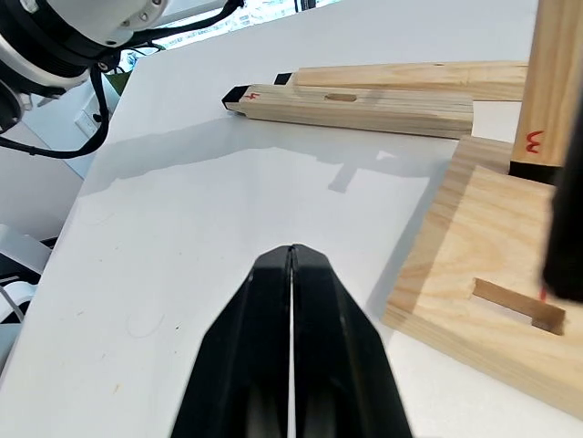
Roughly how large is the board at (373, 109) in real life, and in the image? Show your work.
Physical size ≈ 24.3 cm
Edges: (223, 99), (472, 117)
Size in the image = √((472 − 223)² + (117 − 99)²) = 250 px
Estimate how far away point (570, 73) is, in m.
0.122
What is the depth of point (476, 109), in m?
0.240
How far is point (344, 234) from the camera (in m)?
0.201
